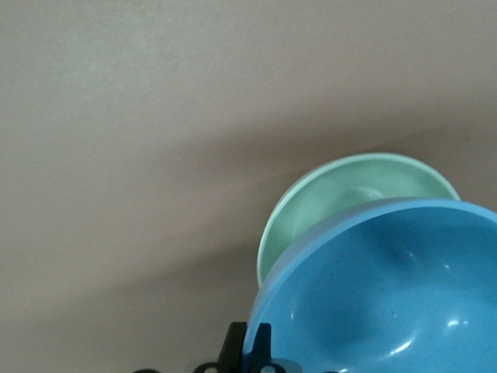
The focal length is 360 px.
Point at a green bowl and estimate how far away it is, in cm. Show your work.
Pixel: (359, 178)
Edge pixels: (261, 238), (428, 166)
Size in pixels = √((428 − 261)² + (238 − 166)²) = 182 px
True size ≈ 10.6 cm
Distance = focal length × true size / size in pixels = 360 × 10.6 / 182 = 21.0 cm
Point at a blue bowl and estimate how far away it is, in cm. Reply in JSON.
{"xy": [420, 298], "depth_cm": 18.1}
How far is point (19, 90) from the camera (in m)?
0.219
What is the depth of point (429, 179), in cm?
21.3
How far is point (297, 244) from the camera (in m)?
0.143
